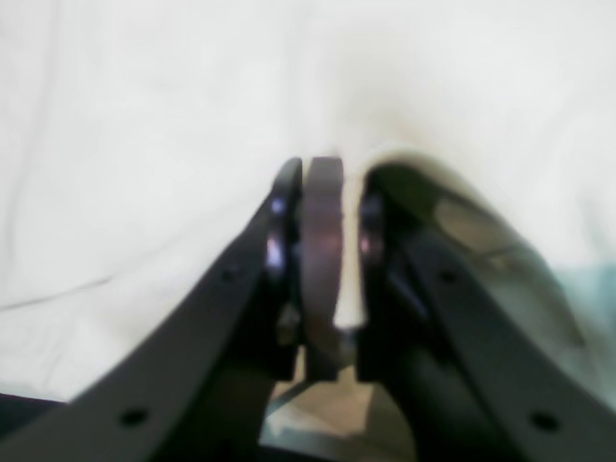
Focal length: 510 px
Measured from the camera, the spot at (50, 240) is twenty-four centimetres away.
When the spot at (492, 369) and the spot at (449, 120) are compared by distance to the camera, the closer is the spot at (492, 369).
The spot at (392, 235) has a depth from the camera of ten centimetres.
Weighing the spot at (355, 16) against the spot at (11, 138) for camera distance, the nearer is the spot at (355, 16).
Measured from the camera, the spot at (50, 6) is twenty-three centimetres away.
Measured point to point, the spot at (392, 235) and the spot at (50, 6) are twenty-one centimetres apart.
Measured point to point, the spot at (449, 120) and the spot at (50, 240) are eighteen centimetres apart.
